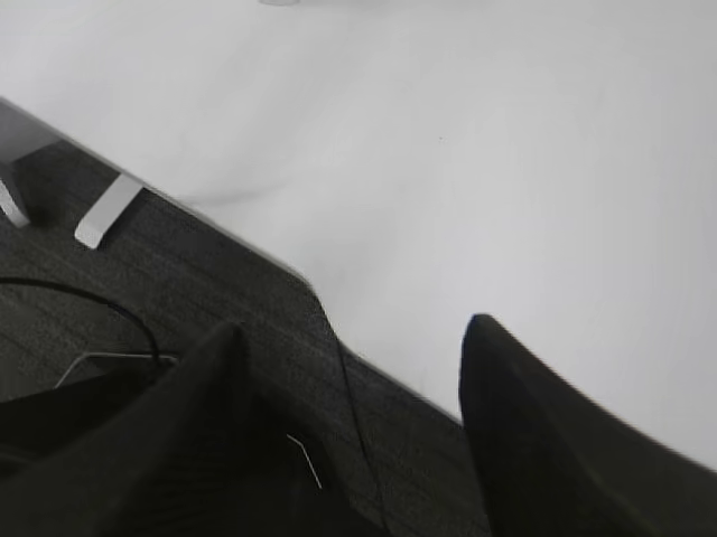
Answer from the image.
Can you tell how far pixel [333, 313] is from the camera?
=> I'd say 14.0 in.
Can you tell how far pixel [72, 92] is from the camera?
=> I'd say 18.8 in.
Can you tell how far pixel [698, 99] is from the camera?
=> I'd say 15.6 in.
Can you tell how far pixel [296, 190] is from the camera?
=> I'd say 15.9 in.
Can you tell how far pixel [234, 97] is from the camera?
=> I'd say 17.8 in.
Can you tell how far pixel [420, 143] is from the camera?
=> I'd say 16.1 in.
